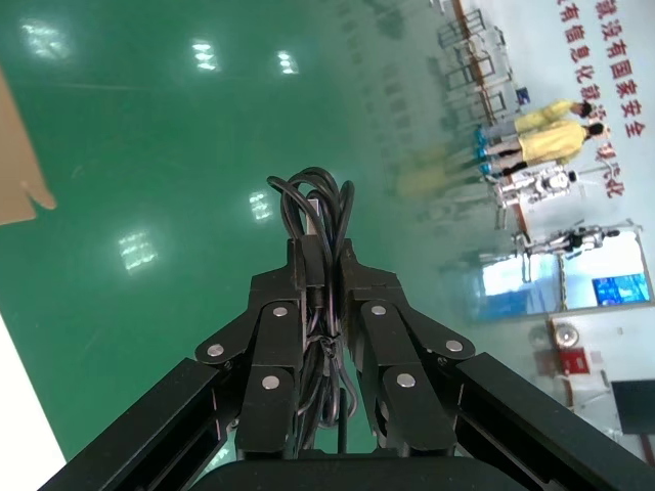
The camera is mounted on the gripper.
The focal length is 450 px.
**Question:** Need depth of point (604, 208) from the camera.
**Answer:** about 393.3 cm

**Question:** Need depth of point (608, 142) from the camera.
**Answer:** about 390.8 cm

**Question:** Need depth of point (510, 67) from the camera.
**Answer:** about 421.7 cm

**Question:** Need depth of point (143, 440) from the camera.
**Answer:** about 7.4 cm

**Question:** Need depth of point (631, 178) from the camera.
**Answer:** about 386.0 cm

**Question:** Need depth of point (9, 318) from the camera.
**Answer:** about 40.3 cm

